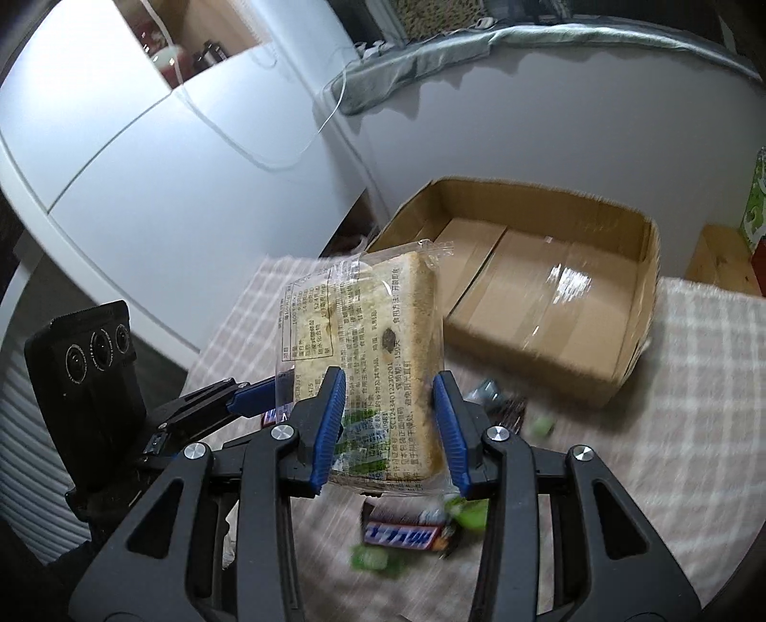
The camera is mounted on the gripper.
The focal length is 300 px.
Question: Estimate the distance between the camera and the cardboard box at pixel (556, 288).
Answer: Approx. 9.6 inches.

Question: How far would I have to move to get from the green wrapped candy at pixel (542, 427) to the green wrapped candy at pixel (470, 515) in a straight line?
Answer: Approx. 3.3 inches.

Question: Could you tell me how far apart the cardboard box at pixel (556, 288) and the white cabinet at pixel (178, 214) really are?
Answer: Approx. 22.1 inches.

